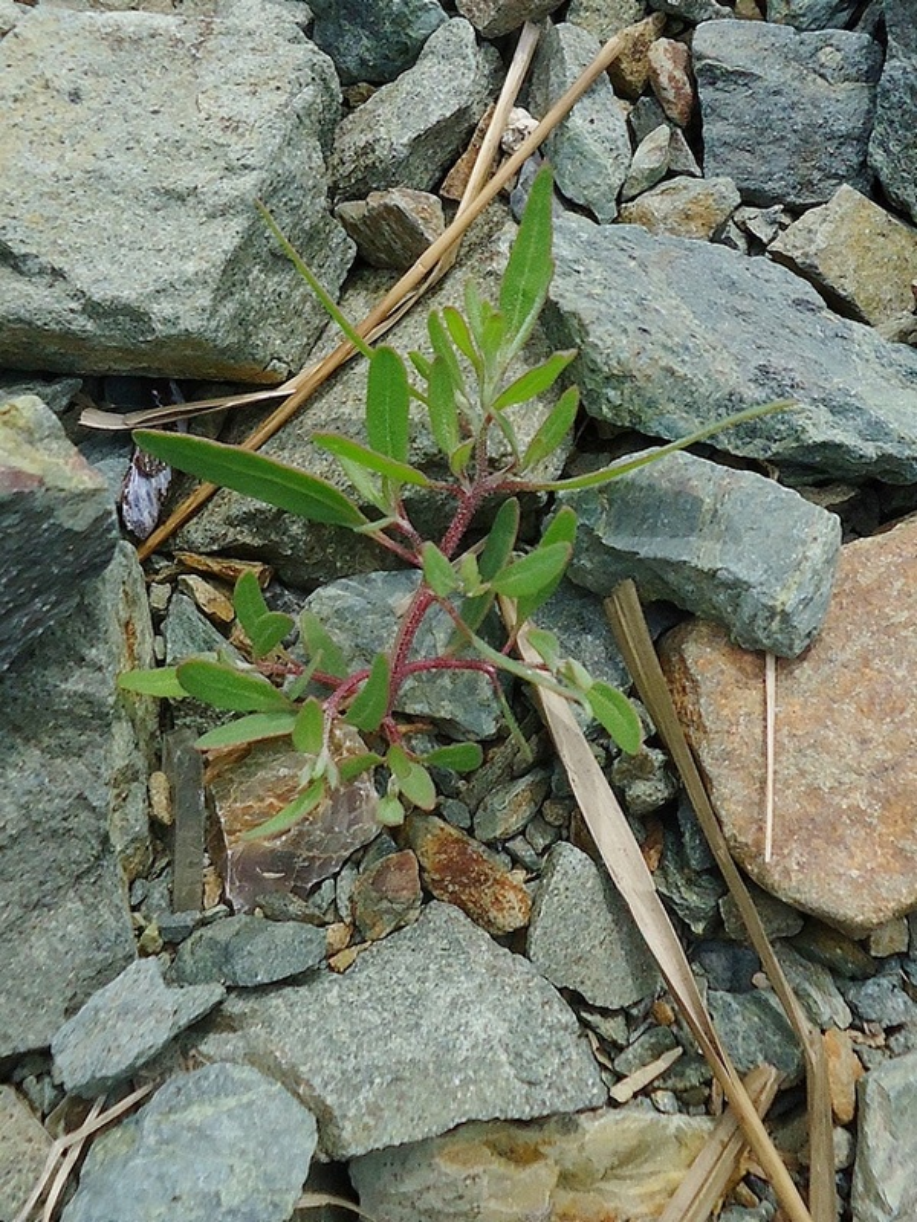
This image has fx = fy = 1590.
Question: Say the depth of the rock @ x=417, y=1037. Give it in meters.
Answer: 0.302 meters

Question: what depth is the point at x=306, y=106 at
Give it in meters.
Answer: 0.346 meters

Question: Guess how far the green leaf @ x=252, y=475 is from the lens. Give it in meters.
Answer: 0.298 meters

Question: From the green plant @ x=442, y=564, how far is the brown rock @ x=468, y=876 in meters?
Answer: 0.074 meters

Question: the depth at the brown rock @ x=468, y=876 in meters?
Answer: 0.322 meters

